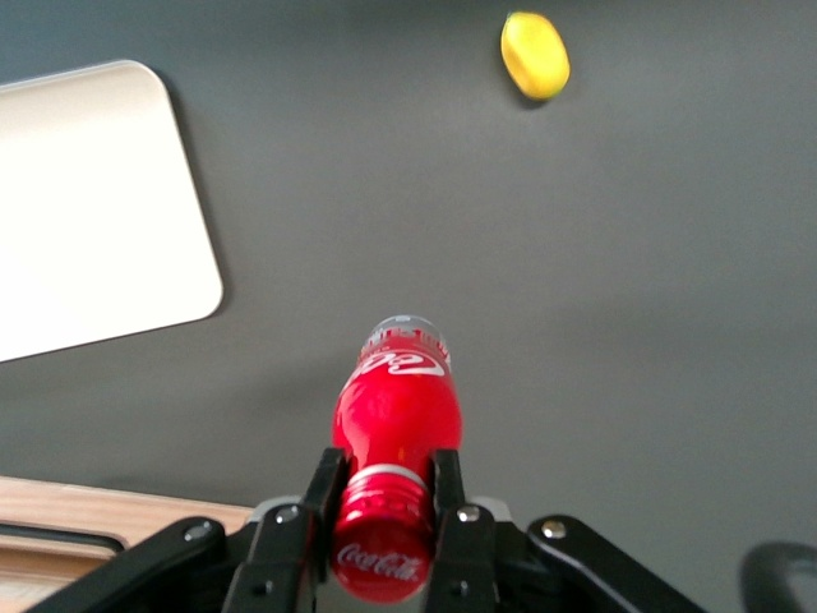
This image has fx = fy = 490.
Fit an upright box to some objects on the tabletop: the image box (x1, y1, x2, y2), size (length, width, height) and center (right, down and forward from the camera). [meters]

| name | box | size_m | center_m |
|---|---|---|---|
| yellow mango | [500, 11, 571, 101] | [0.084, 0.055, 0.038] | [0.121, -0.245, 0.482] |

